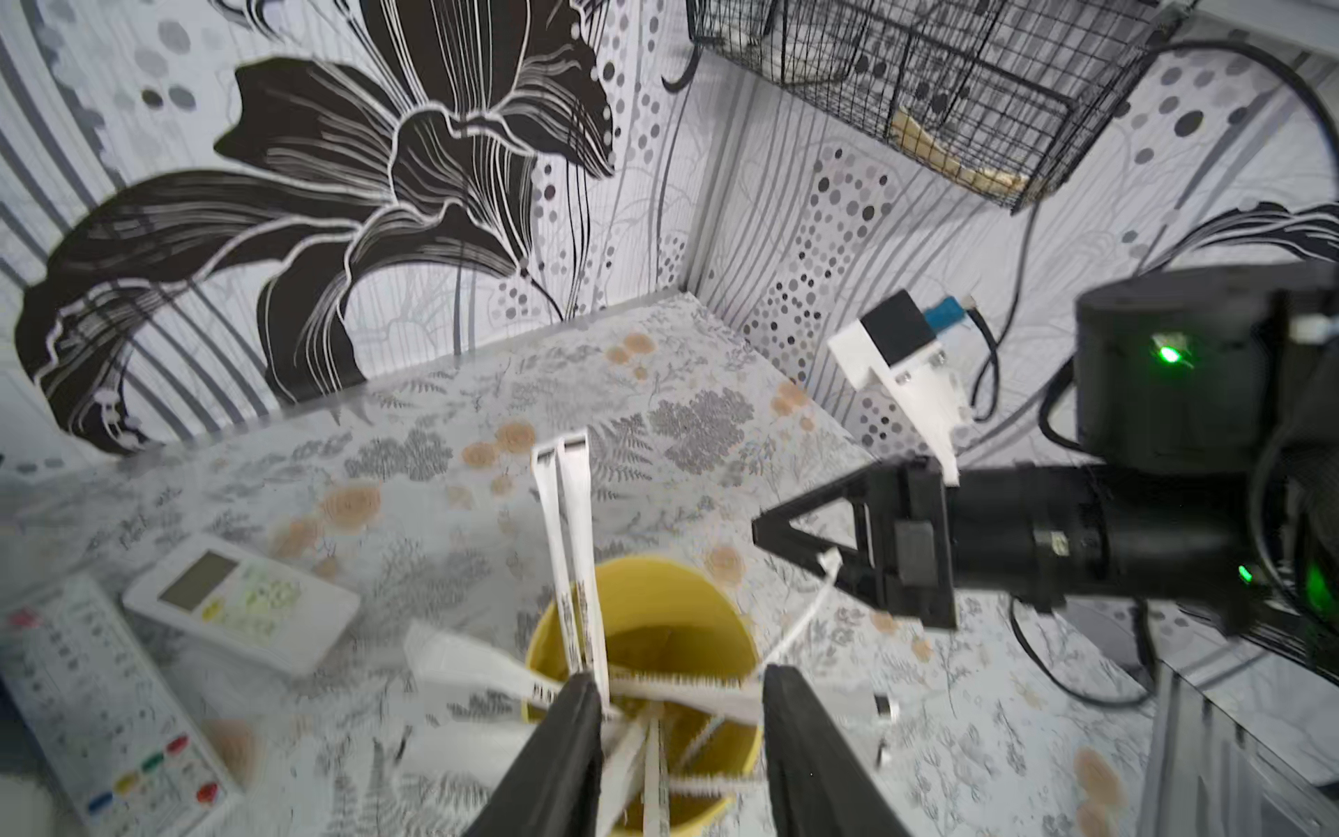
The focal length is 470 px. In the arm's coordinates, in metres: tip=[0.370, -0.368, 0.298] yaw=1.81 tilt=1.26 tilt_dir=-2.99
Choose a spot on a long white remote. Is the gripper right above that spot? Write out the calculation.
Long white remote: pixel (137, 768)
Going straight down, the gripper lands: below the picture
Error right in the picture ≈ -0.231 m
Error up in the picture ≈ 0.024 m
Picture right, in the arm's axes = (cos(yaw), sin(yaw)) = (cos(1.81), sin(1.81)) = (-0.237, 0.972)
Picture up, in the arm's axes = (-sin(yaw), cos(yaw)) = (-0.972, -0.237)
Move = error right * picture right + error up * picture up = -0.231 * (-0.237, 0.972) + 0.024 * (-0.972, -0.237) = (0.031, -0.230) m
Target = tip + move = (0.370, -0.368) + (0.031, -0.230) = (0.401, -0.598) m
Length of the move = sqrt(0.031^2 + (-0.230)^2) = 0.232 m
Lined up (within 0.02 m)? 0.232 >= 0.02, so no
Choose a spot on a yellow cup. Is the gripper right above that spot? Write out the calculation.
Yellow cup: pixel (676, 629)
Going straight down, the gripper lands: below the picture
Error right in the picture ≈ 0.048 m
Error up in the picture ≈ 0.088 m
Picture right, in the arm's axes = (cos(yaw), sin(yaw)) = (cos(1.81), sin(1.81)) = (-0.237, 0.972)
Picture up, in the arm's axes = (-sin(yaw), cos(yaw)) = (-0.972, -0.237)
Move = error right * picture right + error up * picture up = 0.048 * (-0.237, 0.972) + 0.088 * (-0.972, -0.237) = (-0.097, 0.026) m
Target = tip + move = (0.370, -0.368) + (-0.097, 0.026) = (0.273, -0.342) m
Length of the move = sqrt((-0.097)^2 + 0.026^2) = 0.100 m
Lined up (within 0.02 m)? 0.100 >= 0.02, so no
